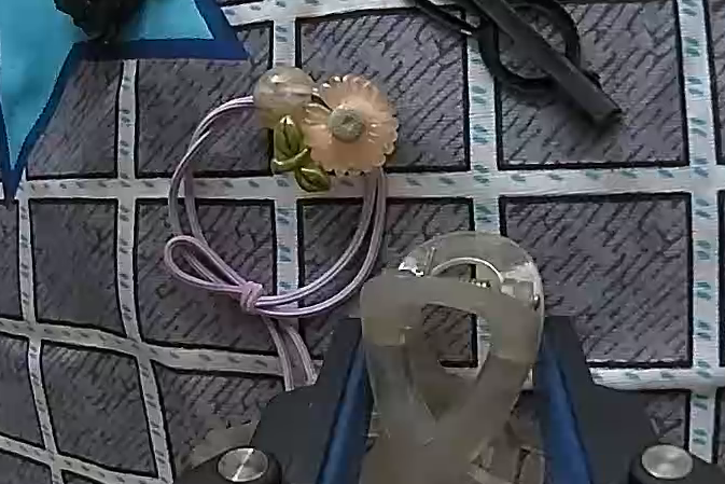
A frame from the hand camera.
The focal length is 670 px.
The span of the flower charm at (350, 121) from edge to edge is 1.9cm.
